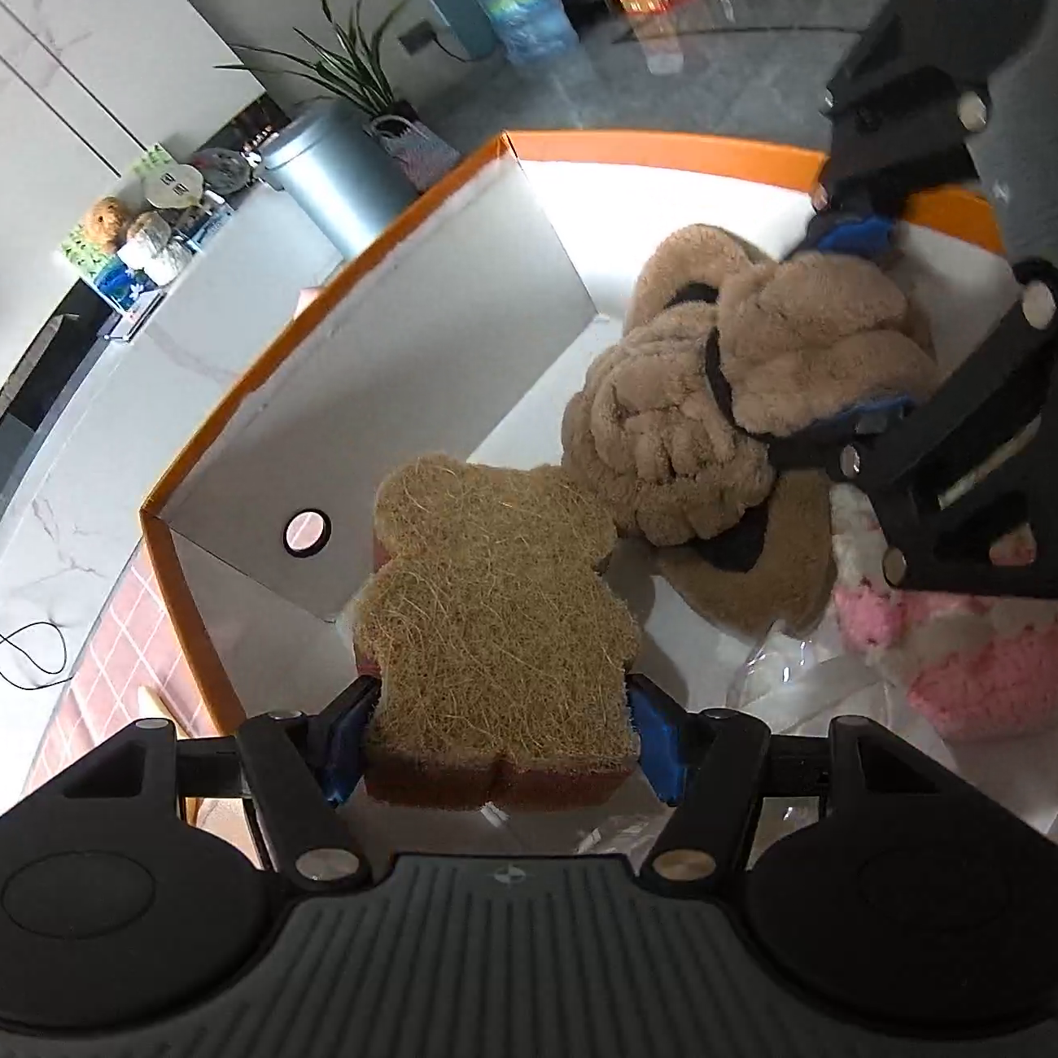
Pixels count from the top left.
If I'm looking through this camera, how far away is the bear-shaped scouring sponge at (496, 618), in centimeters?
13.4
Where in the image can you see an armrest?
not found
